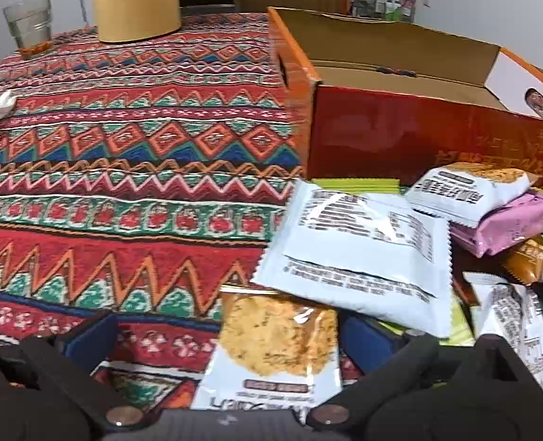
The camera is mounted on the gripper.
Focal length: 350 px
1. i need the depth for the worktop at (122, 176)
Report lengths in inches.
roughly 8.7 inches
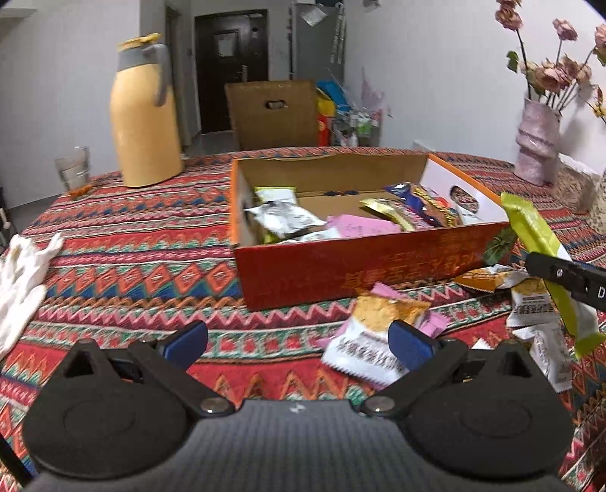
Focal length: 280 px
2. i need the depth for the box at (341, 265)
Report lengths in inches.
roughly 9.0 inches
